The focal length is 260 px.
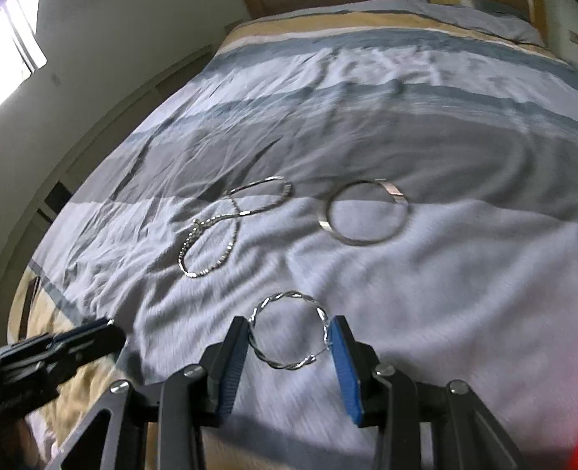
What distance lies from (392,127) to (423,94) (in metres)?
0.118

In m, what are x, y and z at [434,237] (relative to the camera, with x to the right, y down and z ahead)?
(0.102, 0.000, 0.158)

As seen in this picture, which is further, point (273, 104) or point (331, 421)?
point (273, 104)

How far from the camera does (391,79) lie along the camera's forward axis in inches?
13.25

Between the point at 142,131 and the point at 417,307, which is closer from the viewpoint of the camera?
the point at 417,307

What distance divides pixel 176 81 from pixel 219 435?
184.2 centimetres

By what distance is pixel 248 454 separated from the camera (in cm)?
11.2

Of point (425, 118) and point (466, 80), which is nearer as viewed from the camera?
point (425, 118)

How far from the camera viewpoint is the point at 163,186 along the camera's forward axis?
320 mm

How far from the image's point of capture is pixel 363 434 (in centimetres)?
10.1

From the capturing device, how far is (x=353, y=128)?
26.6 centimetres

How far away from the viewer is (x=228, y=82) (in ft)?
1.945

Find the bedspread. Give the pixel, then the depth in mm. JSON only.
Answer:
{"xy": [439, 267], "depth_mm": 145}

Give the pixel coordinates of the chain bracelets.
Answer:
[227,226]

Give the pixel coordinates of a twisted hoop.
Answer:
[289, 336]

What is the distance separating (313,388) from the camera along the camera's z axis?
128mm

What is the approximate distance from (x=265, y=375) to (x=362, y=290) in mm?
82

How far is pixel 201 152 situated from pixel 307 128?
15.5cm

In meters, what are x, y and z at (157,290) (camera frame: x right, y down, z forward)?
(-0.120, 0.048, 0.206)

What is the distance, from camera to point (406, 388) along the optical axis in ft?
0.204
